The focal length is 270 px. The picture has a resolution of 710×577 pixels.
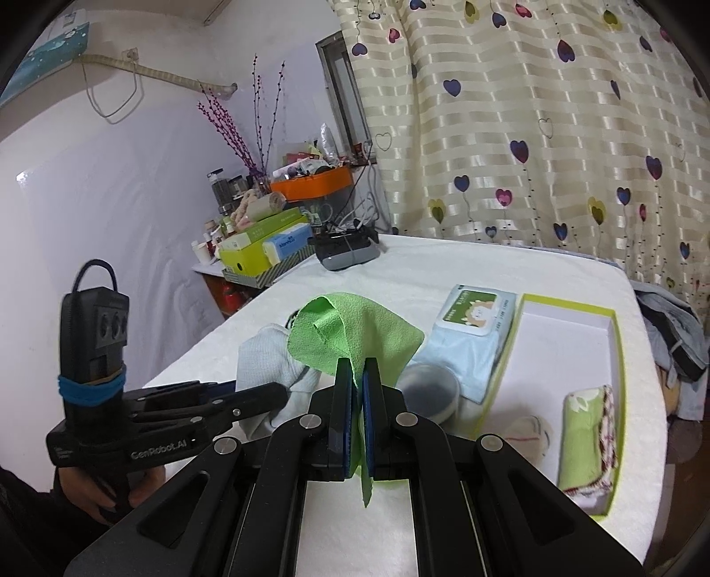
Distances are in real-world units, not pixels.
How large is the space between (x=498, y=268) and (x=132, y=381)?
1521 millimetres

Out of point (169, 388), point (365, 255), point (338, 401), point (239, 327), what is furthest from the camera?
point (365, 255)

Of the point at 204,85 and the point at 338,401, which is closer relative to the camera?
the point at 338,401

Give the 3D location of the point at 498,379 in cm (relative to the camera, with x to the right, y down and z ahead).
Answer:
(15.2, 8.5, 24.9)

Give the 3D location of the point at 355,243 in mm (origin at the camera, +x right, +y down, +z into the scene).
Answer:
(5, -125, 615)

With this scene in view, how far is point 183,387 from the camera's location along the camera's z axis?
179 millimetres

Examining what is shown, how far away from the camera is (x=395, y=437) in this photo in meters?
0.076

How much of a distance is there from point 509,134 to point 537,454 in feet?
2.357

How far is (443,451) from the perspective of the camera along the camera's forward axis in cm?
6.3

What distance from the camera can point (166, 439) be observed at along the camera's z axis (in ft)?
0.315

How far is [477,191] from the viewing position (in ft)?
2.118

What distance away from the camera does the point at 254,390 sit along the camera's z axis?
0.163 meters

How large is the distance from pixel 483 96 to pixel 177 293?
4.630 ft

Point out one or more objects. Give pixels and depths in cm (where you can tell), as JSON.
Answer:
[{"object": "green cloth", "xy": [355, 337], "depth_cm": 10.9}, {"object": "folded towel", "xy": [586, 440]}]

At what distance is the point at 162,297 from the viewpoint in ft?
3.453

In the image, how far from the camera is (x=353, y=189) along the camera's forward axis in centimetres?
98.6

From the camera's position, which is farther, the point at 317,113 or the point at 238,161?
the point at 238,161

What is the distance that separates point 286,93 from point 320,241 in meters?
0.776
